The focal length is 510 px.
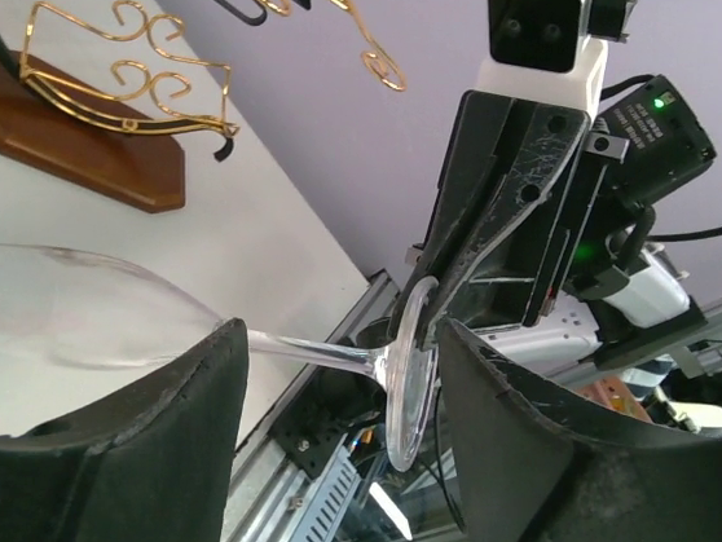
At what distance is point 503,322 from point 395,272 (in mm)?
606

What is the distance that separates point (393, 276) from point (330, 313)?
0.194 m

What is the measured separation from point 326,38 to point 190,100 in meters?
0.220

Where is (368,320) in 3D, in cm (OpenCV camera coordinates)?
(1.0, 7.2, 73.6)

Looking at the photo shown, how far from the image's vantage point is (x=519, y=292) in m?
0.233

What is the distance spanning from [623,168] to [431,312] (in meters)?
0.175

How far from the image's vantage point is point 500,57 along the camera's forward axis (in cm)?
24.1

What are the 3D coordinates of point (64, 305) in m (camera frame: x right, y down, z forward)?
(-0.241, 0.028, 0.400)

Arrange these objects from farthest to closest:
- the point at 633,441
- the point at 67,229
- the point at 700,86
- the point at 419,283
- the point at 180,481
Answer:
the point at 700,86 > the point at 67,229 > the point at 419,283 > the point at 180,481 > the point at 633,441

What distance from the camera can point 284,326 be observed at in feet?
1.955

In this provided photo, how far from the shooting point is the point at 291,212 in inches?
28.93

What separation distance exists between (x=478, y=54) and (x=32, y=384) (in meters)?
0.634

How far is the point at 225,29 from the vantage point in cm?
78.5

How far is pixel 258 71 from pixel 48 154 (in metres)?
0.424

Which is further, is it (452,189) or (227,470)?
(452,189)

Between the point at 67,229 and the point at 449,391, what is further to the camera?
the point at 67,229

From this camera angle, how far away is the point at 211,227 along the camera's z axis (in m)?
0.587

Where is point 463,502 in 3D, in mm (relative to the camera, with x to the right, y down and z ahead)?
(23, 51, 111)

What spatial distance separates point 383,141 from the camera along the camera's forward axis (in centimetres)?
76.7

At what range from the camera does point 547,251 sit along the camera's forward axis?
23.2cm

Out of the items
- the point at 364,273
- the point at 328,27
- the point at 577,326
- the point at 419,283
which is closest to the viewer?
the point at 419,283

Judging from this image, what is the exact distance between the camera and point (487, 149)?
0.742 feet

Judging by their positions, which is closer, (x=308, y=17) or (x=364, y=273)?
(x=308, y=17)
